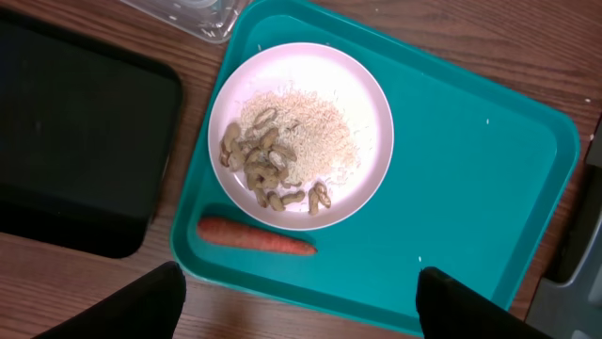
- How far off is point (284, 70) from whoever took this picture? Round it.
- 0.30m
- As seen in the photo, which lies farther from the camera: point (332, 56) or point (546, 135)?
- Point (546, 135)
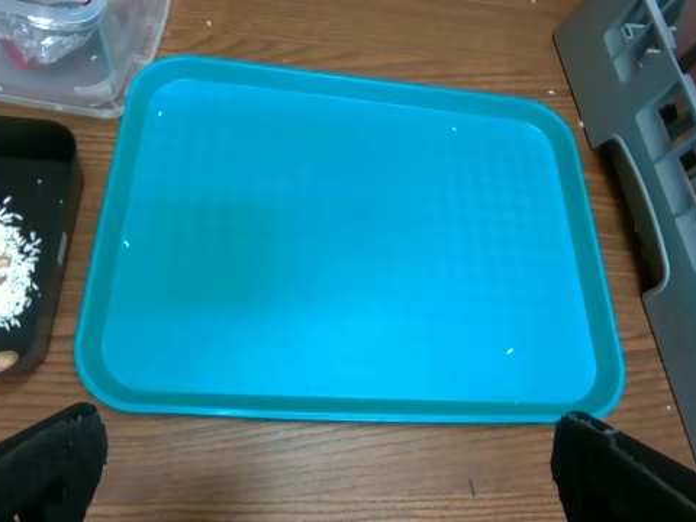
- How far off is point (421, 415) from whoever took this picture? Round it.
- 0.33m
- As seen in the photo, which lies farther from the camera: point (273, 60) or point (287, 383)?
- Point (273, 60)
